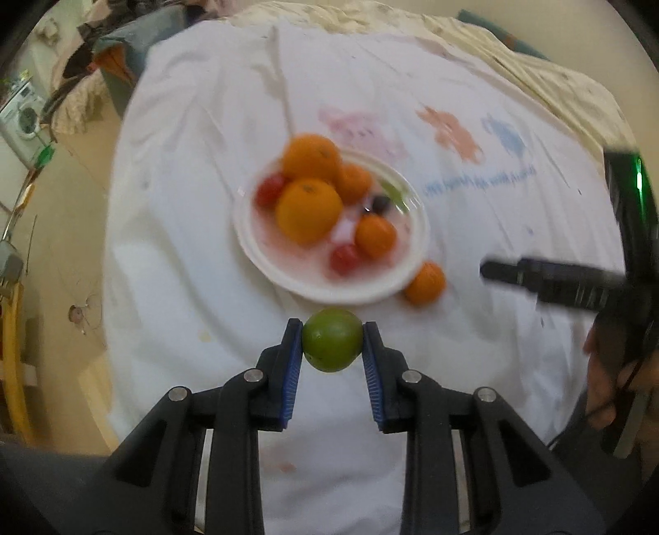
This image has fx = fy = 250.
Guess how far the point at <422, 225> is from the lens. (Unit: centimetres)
25.4 centimetres.
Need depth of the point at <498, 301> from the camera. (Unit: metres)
0.235 metres.
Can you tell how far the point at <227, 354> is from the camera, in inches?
7.3 inches.
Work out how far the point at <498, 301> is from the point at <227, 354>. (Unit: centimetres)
27.6 centimetres.
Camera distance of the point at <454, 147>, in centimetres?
32.9 centimetres.
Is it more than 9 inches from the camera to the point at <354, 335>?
No.
